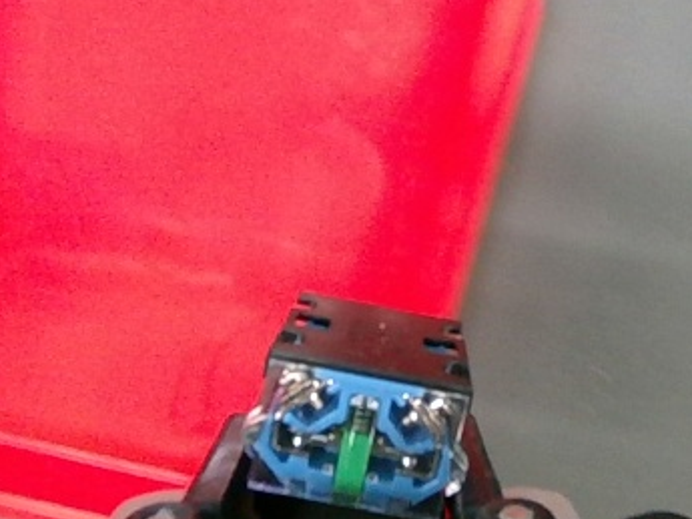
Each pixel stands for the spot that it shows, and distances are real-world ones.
### Any idea how far pixel (510, 257) is from pixel (548, 29)?
Approximately 10.4 cm.

### If I'm looking through this camera, how far away is pixel (319, 109)?
Its depth is about 33.6 cm.

### Could you estimate how far pixel (652, 315) is from the camera?
It's roughly 35.9 cm from the lens.

### Depth estimate for pixel (574, 455), please.
Estimated at 39.4 cm.

